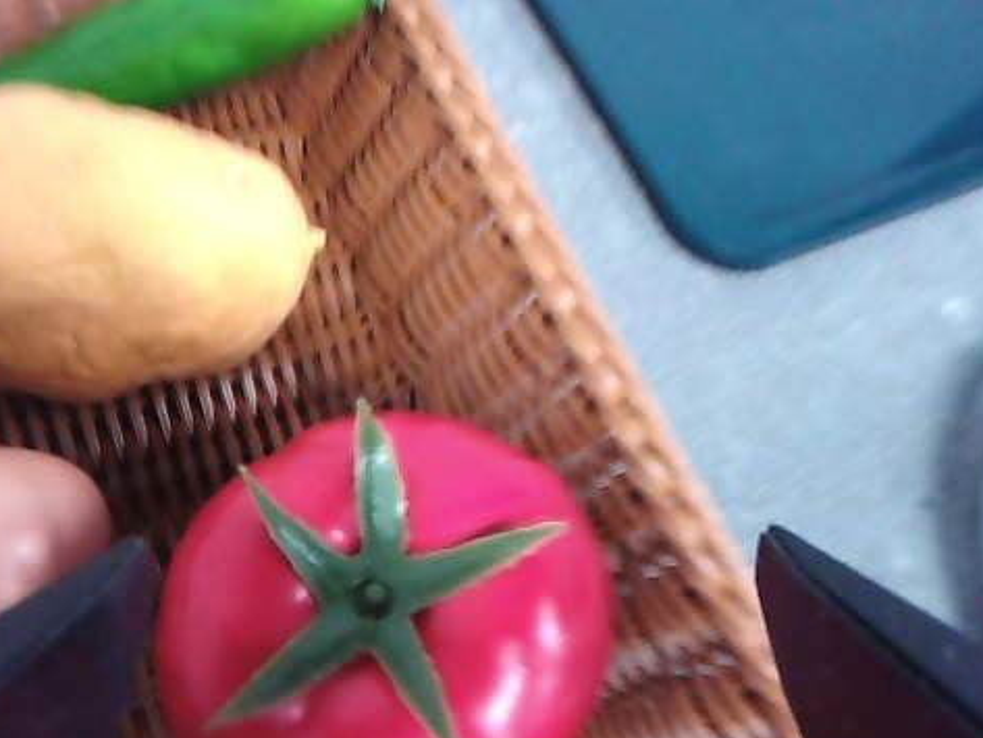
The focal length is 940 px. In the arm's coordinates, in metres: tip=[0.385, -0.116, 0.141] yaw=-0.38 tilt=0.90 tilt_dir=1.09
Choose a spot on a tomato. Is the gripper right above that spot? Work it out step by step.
Tomato: at (385, 622)
Where the gripper would land: (440, 621)
Error right in the image ≈ -0.009 m
Error up in the image ≈ 0.000 m
Image right, in the arm's axes = (cos(yaw), sin(yaw)) = (cos(-0.38), sin(-0.38)) = (0.929, -0.371)
Image up, in the arm's axes = (-sin(yaw), cos(yaw)) = (0.371, 0.929)
Move = error right × image right + error up × image up = -0.009 × (0.929, -0.371) + 0.000 × (0.371, 0.929) = (-0.008, 0.003) m
New position = tip + move = (0.385, -0.116) + (-0.008, 0.003) = (0.377, -0.113) m
Distance to move = √((-0.008)² + 0.003²) = 0.009 m
Lined up (within 0.02 m)? 0.009 < 0.02, so yes
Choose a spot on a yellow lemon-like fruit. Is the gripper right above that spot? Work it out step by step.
Yellow lemon-like fruit: at (71, 238)
Where the gripper would land: (440, 621)
Error right in the image ≈ -0.070 m
Error up in the image ≈ 0.071 m
Image right, in the arm's axes = (cos(yaw), sin(yaw)) = (cos(-0.38), sin(-0.38)) = (0.929, -0.371)
Image up, in the arm's axes = (-sin(yaw), cos(yaw)) = (0.371, 0.929)
Move = error right × image right + error up × image up = -0.070 × (0.929, -0.371) + 0.071 × (0.371, 0.929) = (-0.039, 0.092) m
New position = tip + move = (0.385, -0.116) + (-0.039, 0.092) = (0.346, -0.024) m
Distance to move = √((-0.039)² + 0.092²) = 0.100 m
Lined up (within 0.02 m)? 0.100 ≥ 0.02, so no
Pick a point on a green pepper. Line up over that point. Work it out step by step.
Green pepper: at (183, 23)
Where the gripper would land: (440, 621)
Error right in the image ≈ -0.060 m
Error up in the image ≈ 0.139 m
Image right, in the arm's axes = (cos(yaw), sin(yaw)) = (cos(-0.38), sin(-0.38)) = (0.929, -0.371)
Image up, in the arm's axes = (-sin(yaw), cos(yaw)) = (0.371, 0.929)
Move = error right × image right + error up × image up = -0.060 × (0.929, -0.371) + 0.139 × (0.371, 0.929) = (-0.004, 0.151) m
New position = tip + move = (0.385, -0.116) + (-0.004, 0.151) = (0.381, 0.035) m
Distance to move = √((-0.004)² + 0.151²) = 0.151 m
Lined up to begin with (within 0.02 m)? 0.151 ≥ 0.02, so no
